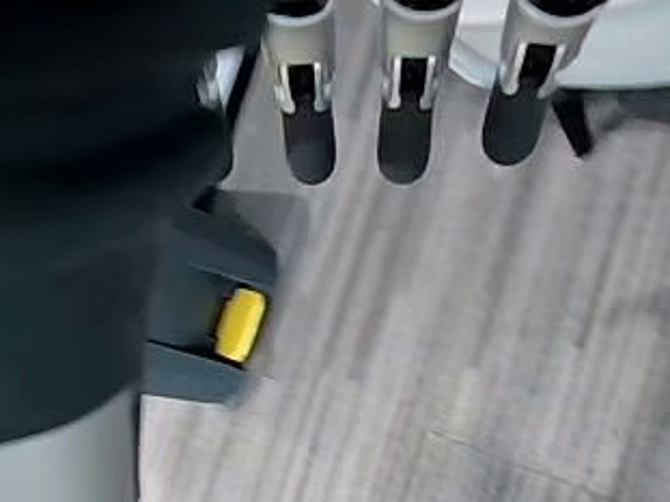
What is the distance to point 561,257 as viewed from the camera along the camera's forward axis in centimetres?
66.2

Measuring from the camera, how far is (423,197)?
0.780 meters

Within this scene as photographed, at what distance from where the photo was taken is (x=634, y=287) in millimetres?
616

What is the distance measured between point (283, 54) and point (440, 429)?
1.970ft

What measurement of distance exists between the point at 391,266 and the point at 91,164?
0.734 meters

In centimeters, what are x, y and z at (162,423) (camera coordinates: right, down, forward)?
(-24.6, 24.6, 93.4)

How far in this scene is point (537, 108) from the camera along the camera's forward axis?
0.531 feet

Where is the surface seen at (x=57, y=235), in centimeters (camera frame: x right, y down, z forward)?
(-2.1, -0.1, 5.0)

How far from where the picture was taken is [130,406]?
0.064 meters

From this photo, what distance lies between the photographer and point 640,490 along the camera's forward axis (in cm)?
56.5

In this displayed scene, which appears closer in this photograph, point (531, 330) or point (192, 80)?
point (192, 80)

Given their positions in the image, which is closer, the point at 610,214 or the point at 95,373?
the point at 95,373

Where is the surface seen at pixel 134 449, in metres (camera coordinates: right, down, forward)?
(-0.020, 0.020, 0.066)

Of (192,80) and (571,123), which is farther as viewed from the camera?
(571,123)

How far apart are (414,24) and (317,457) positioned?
696 millimetres

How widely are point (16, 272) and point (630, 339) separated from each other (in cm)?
62.6

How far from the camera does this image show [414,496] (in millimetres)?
681

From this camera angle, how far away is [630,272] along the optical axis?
622 mm

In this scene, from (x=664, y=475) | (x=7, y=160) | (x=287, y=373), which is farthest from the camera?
(x=287, y=373)

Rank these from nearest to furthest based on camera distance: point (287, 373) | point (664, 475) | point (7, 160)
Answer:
point (7, 160) → point (664, 475) → point (287, 373)

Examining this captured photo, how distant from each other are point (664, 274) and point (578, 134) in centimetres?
16.2

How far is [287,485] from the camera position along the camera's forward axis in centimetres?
78.5
